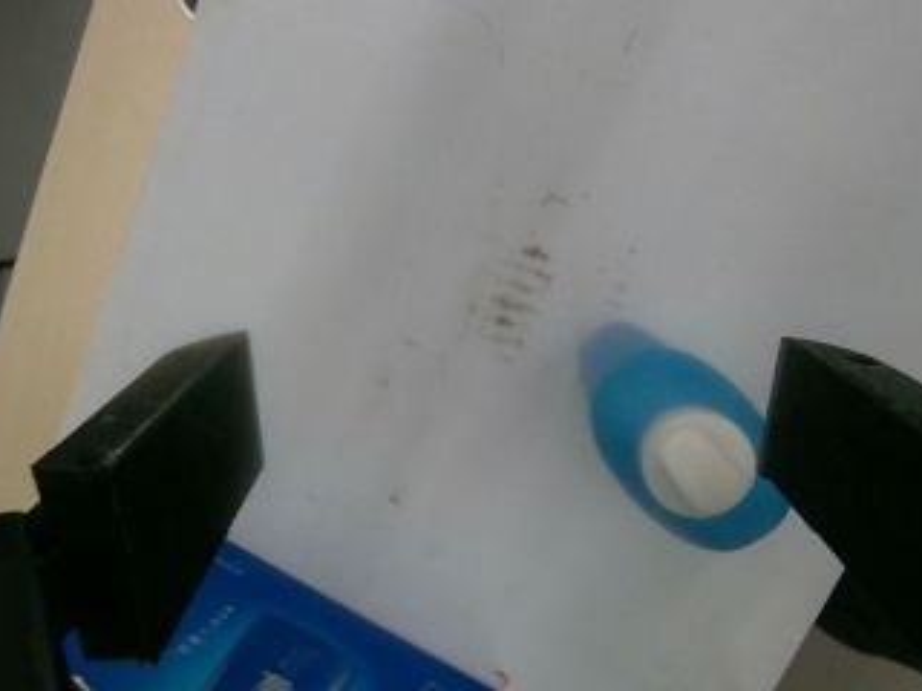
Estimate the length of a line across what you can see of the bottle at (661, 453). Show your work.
Physical size ≈ 4.9 cm
Endpoints: (625, 490), (729, 386)
Apparent size = sqrt((729 - 625)^2 + (490 - 386)^2) = 147 px
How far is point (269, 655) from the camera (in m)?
0.35
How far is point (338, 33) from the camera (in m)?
0.38
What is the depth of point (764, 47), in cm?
34.0
